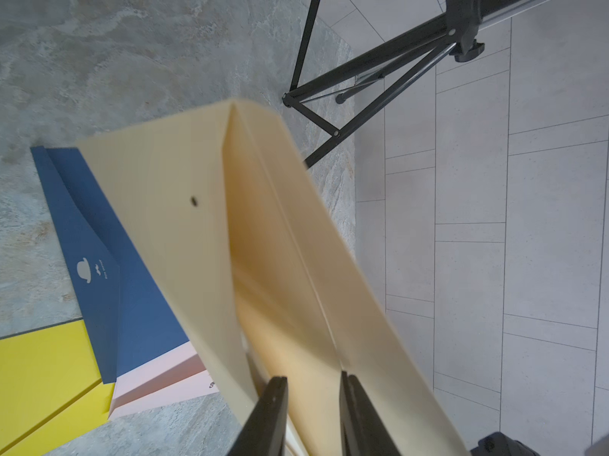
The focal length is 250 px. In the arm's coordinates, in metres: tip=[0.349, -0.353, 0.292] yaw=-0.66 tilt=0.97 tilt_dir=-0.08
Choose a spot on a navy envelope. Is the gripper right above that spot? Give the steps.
Navy envelope: pixel (133, 326)
Where the gripper would land: (262, 360)
Error right in the image ≈ 0.016 m, after correcting for the viewing angle (in raw pixels, the point is left of the landing spot)
Error up in the image ≈ -0.038 m, after correcting for the viewing angle (in raw pixels, the point is above the landing spot)
Image right, in the arm's axes = (cos(yaw), sin(yaw)) = (cos(-0.66), sin(-0.66)) = (0.790, -0.613)
Image up, in the arm's axes = (-sin(yaw), cos(yaw)) = (0.613, 0.790)
Move = error right × image right + error up × image up = 0.016 × (0.790, -0.613) + (-0.038) × (0.613, 0.790) = (-0.011, -0.040) m
Goal = tip + move = (0.349, -0.353) + (-0.011, -0.040) = (0.338, -0.393) m
Distance to move = √((-0.011)² + (-0.040)²) = 0.041 m
Lined up (within 0.02 m)? 0.041 ≥ 0.02, so no
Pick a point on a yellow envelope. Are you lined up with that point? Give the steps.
Yellow envelope: pixel (39, 393)
Where the gripper would land: (262, 360)
Error right in the image ≈ -0.055 m
Error up in the image ≈ -0.079 m
Image right, in the arm's axes = (cos(yaw), sin(yaw)) = (cos(-0.66), sin(-0.66)) = (0.790, -0.613)
Image up, in the arm's axes = (-sin(yaw), cos(yaw)) = (0.613, 0.790)
Move = error right × image right + error up × image up = -0.055 × (0.790, -0.613) + (-0.079) × (0.613, 0.790) = (-0.092, -0.029) m
Goal = tip + move = (0.349, -0.353) + (-0.092, -0.029) = (0.257, -0.382) m
Distance to move = √((-0.092)² + (-0.029)²) = 0.096 m
Lined up (within 0.02 m)? 0.096 ≥ 0.02, so no
